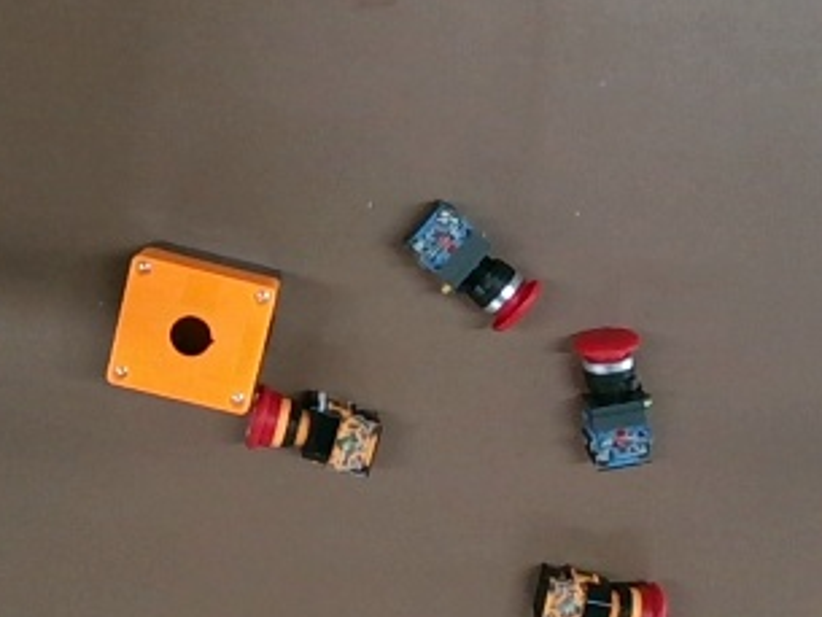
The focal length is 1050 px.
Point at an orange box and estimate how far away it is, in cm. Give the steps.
Location: (198, 313)
Endpoints: (118, 310), (265, 346)
Apparent size = sqrt((265 - 118)^2 + (346 - 310)^2) = 151 px
Real size: about 8.0 cm
Depth = focal length * real size / apparent size = 1050 * 8.0 / 151 = 55.6 cm
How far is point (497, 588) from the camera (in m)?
0.644
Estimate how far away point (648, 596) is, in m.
0.625
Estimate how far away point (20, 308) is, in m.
0.605
